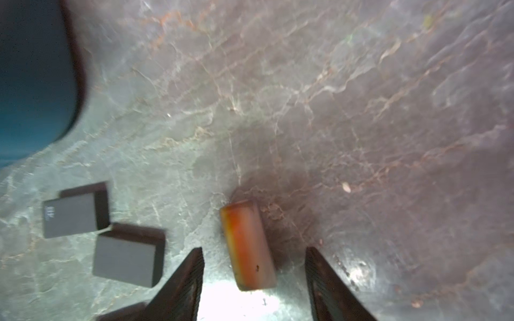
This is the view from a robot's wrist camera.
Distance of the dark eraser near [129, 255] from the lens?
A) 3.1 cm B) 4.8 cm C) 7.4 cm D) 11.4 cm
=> D) 11.4 cm
